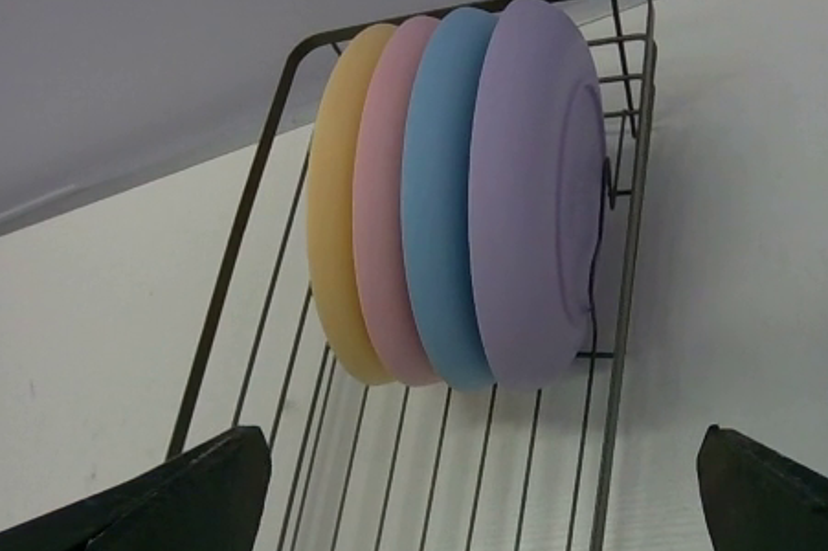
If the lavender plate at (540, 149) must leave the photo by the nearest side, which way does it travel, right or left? Right
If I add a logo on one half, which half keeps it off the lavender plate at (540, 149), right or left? Left
